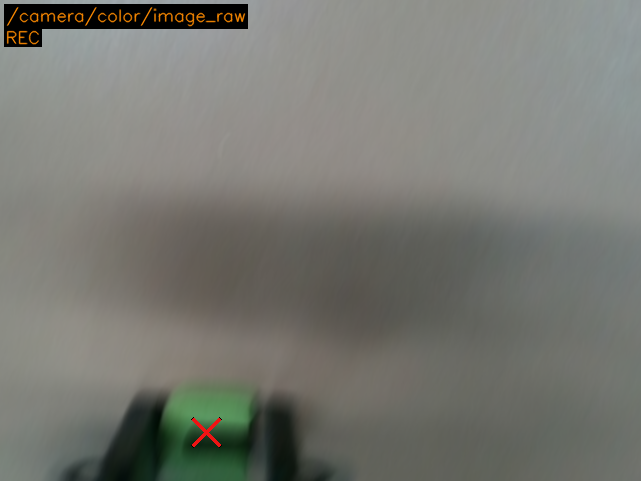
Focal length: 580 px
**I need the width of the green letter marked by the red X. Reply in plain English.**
The green letter marked by the red X: about 2.5 centimetres.

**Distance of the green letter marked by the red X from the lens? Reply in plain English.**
Close to 15.7 centimetres.

